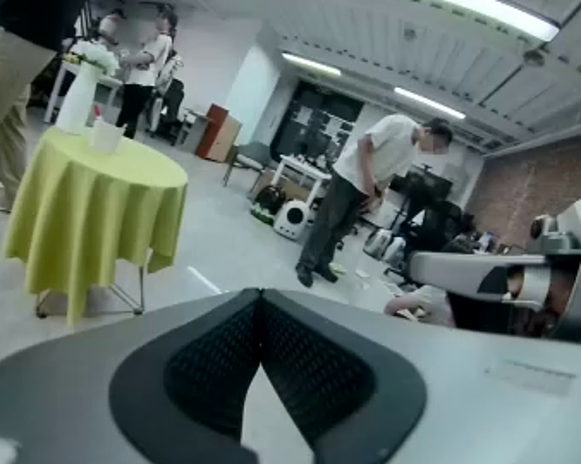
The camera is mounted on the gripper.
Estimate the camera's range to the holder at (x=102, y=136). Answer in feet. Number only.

2.0

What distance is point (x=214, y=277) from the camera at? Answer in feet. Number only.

5.2

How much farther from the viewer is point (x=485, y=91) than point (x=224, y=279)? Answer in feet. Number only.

4.5

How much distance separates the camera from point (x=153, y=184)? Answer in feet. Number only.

2.1

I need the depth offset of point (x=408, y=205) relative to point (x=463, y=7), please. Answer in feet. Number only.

12.3

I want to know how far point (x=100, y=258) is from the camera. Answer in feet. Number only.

2.1

